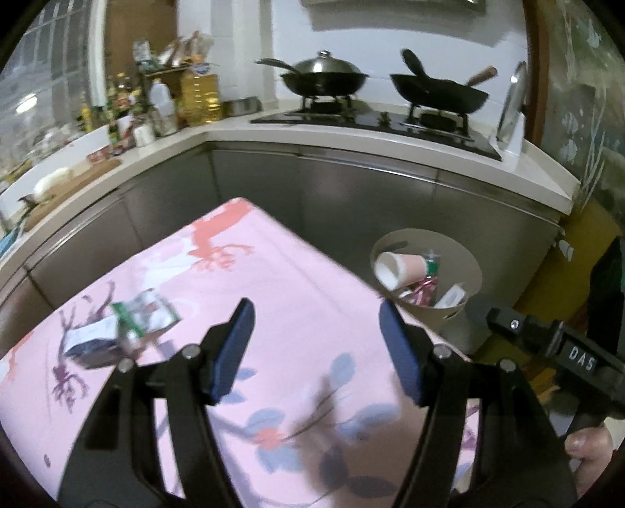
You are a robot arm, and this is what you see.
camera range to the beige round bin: 16.6 in
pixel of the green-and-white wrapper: (143, 313)
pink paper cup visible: Yes
